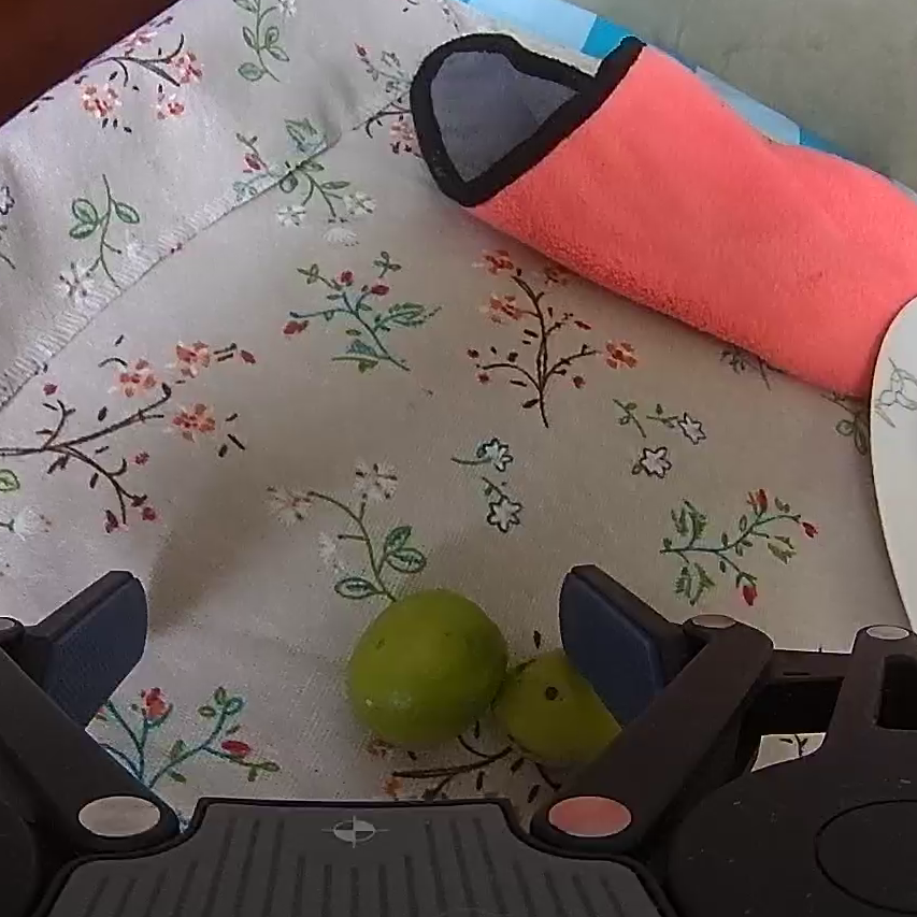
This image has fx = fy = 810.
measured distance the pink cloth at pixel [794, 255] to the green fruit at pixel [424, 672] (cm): 18.2
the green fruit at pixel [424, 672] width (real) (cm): 3.2
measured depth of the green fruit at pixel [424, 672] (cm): 14.8
